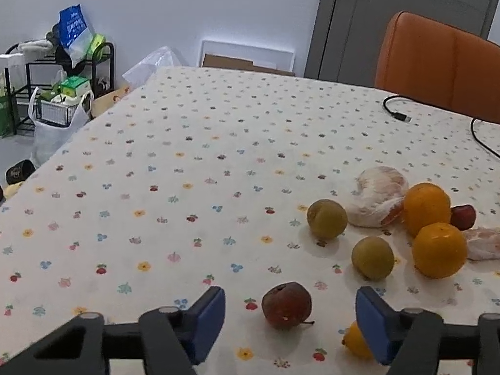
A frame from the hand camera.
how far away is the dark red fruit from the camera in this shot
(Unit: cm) around 17.2 cm
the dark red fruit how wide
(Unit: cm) around 2.5 cm
